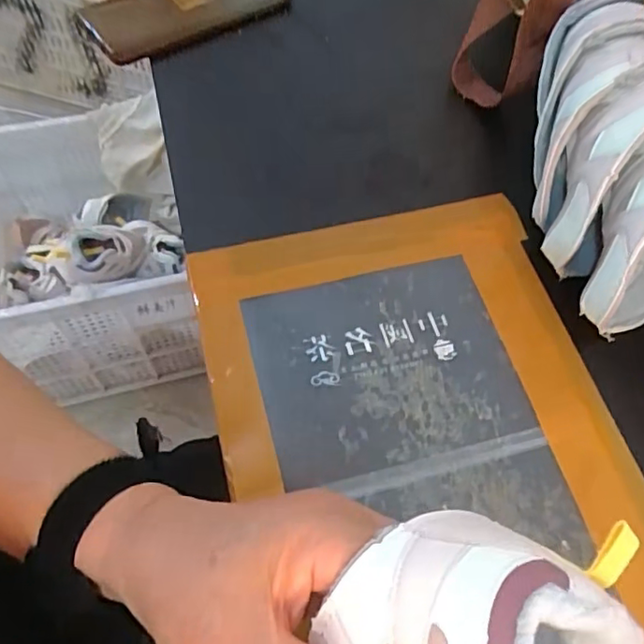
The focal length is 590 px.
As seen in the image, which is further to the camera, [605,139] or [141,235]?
[141,235]

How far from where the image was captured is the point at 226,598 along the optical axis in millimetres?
206

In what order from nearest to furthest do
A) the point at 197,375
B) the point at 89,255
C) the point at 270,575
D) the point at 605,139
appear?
the point at 270,575 < the point at 605,139 < the point at 89,255 < the point at 197,375

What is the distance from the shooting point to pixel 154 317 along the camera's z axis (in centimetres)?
96.4

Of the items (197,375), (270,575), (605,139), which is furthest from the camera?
(197,375)

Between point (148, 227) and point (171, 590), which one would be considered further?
point (148, 227)

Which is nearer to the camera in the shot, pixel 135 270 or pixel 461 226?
pixel 461 226

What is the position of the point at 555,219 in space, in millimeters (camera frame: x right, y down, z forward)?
(145, -63, 353)

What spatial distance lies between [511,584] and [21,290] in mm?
998

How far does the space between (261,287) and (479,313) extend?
5.28 inches

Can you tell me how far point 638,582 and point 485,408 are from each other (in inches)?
4.21

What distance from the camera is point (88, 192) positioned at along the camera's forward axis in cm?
111.9

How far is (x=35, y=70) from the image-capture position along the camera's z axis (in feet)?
4.755

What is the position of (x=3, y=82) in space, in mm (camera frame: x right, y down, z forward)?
(-783, -591, 1493)

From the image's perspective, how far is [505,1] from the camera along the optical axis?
443 millimetres

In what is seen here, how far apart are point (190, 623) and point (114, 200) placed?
101.4cm

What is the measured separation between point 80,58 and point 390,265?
1.279 metres

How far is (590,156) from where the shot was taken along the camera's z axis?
12.40 inches

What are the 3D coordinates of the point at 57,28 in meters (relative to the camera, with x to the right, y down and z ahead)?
(-0.580, -0.648, 1.323)

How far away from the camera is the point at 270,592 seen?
0.204 m

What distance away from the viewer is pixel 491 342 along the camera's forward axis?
1.120 ft

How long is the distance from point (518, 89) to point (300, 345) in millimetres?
257

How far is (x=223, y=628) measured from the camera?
0.202m
